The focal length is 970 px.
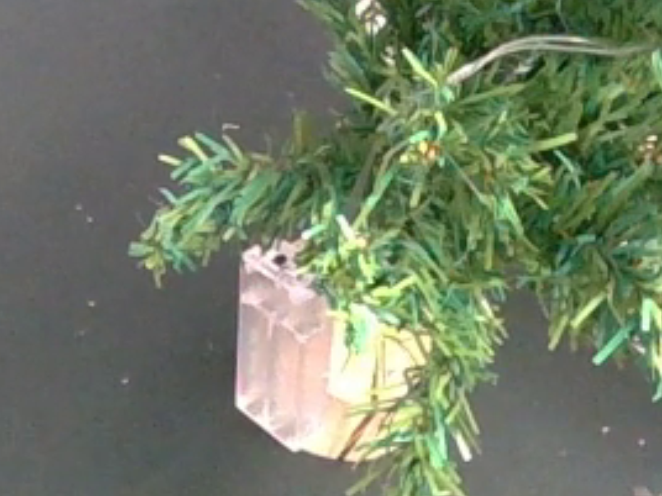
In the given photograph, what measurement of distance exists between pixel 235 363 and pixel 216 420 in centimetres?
3.3

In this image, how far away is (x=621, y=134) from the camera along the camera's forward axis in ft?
0.839

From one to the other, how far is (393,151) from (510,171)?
27 millimetres

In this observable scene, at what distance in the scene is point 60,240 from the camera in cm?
47.5

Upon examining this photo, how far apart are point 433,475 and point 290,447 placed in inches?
6.00

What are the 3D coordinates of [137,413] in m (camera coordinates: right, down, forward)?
(-0.087, 0.074, 0.431)

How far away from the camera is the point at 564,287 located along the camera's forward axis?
276 mm

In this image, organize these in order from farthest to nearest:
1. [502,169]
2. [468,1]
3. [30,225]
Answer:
[30,225] > [468,1] > [502,169]

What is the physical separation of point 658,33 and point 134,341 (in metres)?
0.291

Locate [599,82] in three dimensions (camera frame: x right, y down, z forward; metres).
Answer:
(0.064, -0.041, 0.250)

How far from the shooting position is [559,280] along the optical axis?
27.4cm

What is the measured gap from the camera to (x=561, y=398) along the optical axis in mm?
508

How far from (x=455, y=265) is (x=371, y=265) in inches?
0.97

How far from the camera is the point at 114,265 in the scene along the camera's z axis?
1.560ft

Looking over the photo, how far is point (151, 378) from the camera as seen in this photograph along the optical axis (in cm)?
44.4

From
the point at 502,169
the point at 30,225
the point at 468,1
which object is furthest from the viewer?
the point at 30,225

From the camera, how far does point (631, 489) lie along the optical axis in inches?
19.14

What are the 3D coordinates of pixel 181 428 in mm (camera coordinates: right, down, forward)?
(-67, 81, 434)

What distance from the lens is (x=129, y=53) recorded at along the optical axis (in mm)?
572

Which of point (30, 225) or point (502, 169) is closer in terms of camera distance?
point (502, 169)

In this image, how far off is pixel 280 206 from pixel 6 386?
194 millimetres

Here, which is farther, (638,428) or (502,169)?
(638,428)

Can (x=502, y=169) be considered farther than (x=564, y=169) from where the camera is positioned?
No
